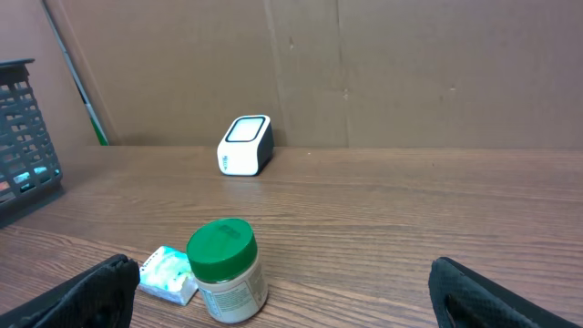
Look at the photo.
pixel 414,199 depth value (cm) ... 43
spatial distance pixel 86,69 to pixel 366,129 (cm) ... 84
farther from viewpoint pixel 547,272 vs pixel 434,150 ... pixel 434,150
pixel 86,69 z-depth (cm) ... 88
